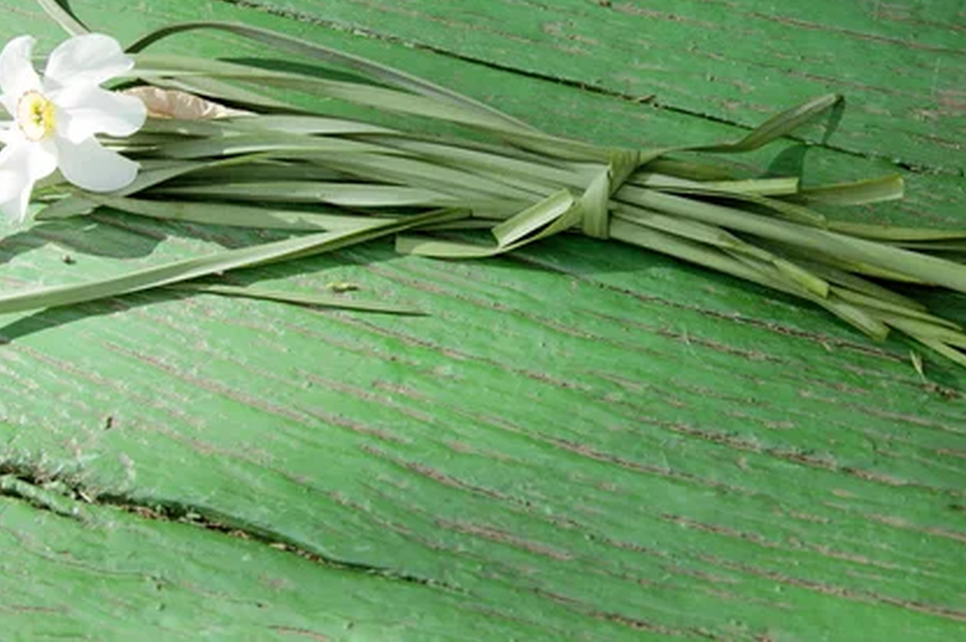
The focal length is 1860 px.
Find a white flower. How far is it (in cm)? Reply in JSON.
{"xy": [61, 119], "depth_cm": 53.3}
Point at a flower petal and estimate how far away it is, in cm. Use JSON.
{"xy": [84, 61], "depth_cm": 53.6}
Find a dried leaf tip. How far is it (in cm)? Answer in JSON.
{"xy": [180, 105], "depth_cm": 56.2}
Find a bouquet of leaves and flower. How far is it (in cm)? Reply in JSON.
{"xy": [392, 187], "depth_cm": 54.6}
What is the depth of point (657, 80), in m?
0.57
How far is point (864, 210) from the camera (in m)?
0.54
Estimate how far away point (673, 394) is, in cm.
51.6
